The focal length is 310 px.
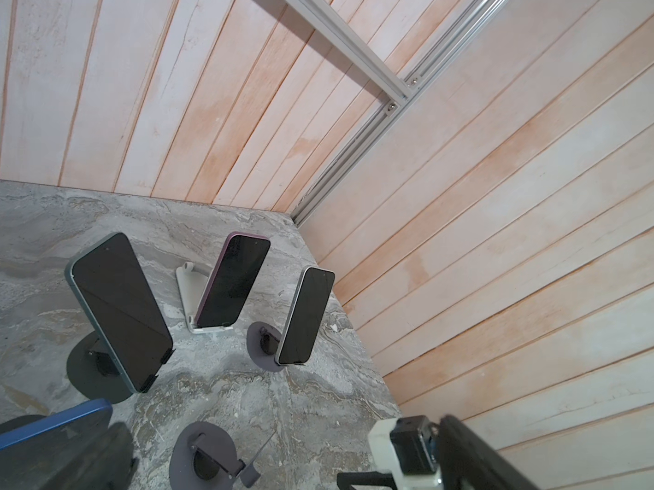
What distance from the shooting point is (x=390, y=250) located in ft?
2.51

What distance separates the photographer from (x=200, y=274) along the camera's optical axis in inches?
19.12

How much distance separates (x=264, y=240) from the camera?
16.52 inches

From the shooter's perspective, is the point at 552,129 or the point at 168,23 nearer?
the point at 168,23

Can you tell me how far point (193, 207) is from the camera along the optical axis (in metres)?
0.58

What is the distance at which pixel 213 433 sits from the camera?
1.198 ft

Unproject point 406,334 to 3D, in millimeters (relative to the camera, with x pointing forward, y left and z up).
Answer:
(746, -177, -195)

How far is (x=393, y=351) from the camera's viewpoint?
761 millimetres

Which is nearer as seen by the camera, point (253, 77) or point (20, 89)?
point (20, 89)

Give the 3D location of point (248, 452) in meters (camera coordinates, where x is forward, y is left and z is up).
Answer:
(0.384, 0.104, -0.253)

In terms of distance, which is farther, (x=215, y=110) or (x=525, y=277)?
(x=525, y=277)

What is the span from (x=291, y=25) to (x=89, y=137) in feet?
1.10

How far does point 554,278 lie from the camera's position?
24.13 inches

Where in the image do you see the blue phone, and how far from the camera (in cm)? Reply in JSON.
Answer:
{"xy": [42, 447], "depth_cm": 15.0}

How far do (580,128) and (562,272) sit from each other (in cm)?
22.9

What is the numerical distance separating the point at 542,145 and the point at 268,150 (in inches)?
19.80

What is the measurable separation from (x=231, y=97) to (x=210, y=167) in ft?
0.45

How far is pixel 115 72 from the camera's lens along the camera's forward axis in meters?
0.37
